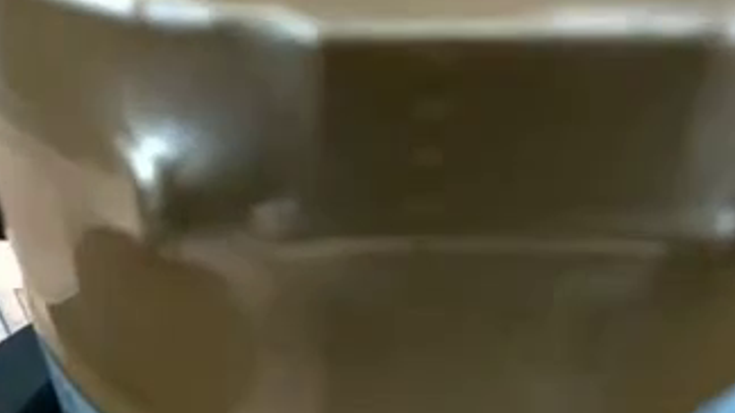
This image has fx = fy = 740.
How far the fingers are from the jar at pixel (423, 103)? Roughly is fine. The gap from the gripper tips to the jar at pixel (423, 103) is around 0.07 meters.
